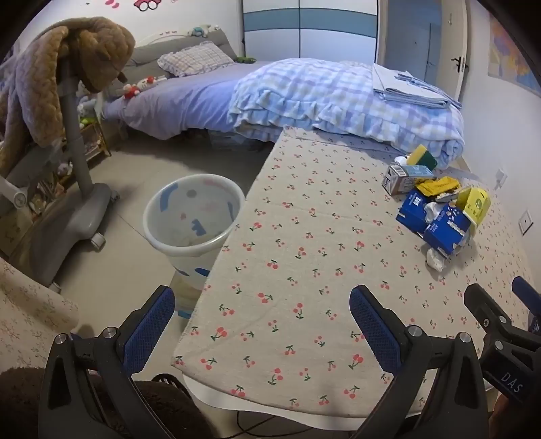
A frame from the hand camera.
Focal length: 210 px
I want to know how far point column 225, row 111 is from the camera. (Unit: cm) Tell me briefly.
In this image, the depth of point column 225, row 111 is roughly 69.9 cm.
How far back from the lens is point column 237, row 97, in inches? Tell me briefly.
Point column 237, row 97 lies at roughly 23.0 in from the camera.
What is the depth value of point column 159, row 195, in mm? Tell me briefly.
In camera coordinates, point column 159, row 195 has a depth of 373 mm.
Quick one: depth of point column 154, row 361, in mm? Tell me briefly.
Point column 154, row 361 sits 430 mm from the camera.
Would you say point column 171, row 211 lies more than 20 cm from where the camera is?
yes
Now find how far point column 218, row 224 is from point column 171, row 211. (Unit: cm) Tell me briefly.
The 3D distance between point column 171, row 211 and point column 218, row 224 comes to 12.4 cm.
